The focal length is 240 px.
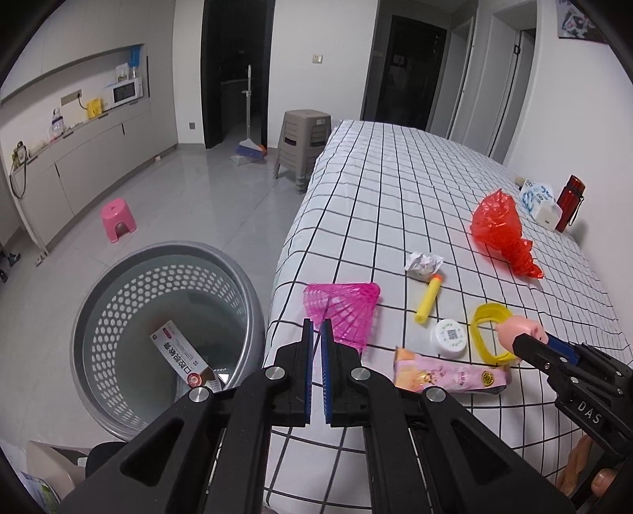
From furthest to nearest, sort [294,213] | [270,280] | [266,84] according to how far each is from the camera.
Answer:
[266,84]
[294,213]
[270,280]

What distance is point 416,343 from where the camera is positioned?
20.8cm

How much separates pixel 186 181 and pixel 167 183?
0.650 feet

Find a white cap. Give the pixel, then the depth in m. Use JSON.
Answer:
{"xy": [449, 336], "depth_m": 0.202}

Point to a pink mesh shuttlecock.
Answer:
(348,312)

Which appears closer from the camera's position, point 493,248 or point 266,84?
point 493,248

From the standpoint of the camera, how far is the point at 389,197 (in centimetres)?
39.4

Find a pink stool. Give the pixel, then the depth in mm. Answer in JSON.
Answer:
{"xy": [118, 220], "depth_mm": 1240}

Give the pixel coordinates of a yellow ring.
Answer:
[489,336]

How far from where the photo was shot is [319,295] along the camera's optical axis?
0.220 metres

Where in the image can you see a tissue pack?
[540, 202]

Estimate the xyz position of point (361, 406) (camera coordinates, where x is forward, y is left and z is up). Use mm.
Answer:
(66, -14, -44)

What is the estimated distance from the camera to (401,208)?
0.375 meters

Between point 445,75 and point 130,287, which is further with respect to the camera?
point 445,75

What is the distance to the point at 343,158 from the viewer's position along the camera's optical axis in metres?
0.500

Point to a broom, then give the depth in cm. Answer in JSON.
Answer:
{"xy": [249, 146], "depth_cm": 202.8}

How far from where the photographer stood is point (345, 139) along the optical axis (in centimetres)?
62.4

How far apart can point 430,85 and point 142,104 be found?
362.7 centimetres

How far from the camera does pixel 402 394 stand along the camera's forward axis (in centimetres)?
6.9

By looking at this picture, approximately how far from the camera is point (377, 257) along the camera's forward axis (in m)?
0.286

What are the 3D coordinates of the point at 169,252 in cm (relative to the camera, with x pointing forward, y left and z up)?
(30.0, 21.0, 1.7)

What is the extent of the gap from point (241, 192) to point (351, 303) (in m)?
1.791

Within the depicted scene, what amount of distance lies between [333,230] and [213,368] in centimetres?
31.2
